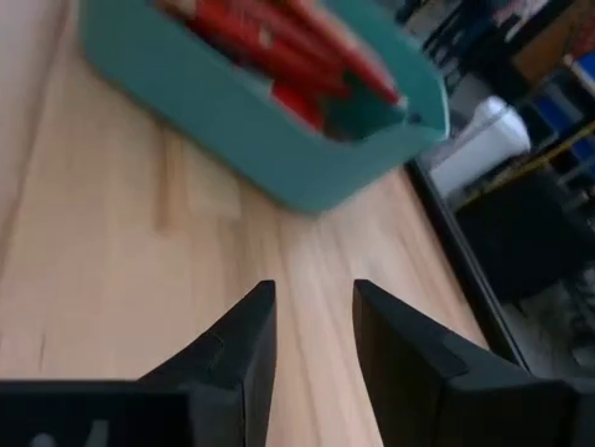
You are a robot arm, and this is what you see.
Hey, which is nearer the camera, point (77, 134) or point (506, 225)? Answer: point (77, 134)
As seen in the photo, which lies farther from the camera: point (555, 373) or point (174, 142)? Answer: point (555, 373)
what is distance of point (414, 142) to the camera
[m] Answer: 0.26 meters
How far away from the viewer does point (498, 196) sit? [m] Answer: 2.21 meters
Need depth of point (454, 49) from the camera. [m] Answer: 4.35 meters
